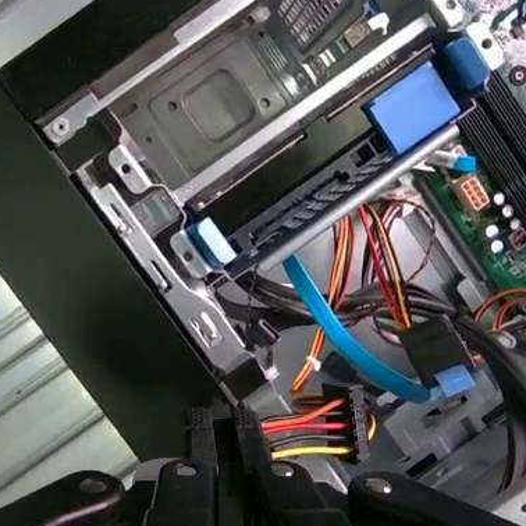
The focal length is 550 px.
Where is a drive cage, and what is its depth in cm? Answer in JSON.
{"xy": [220, 109], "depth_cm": 33.9}
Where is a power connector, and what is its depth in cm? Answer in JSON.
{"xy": [356, 423], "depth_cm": 17.6}
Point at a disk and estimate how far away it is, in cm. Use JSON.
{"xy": [311, 212], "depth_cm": 20.0}
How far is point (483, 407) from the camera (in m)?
0.345
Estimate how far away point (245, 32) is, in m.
0.337
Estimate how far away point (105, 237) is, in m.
0.171
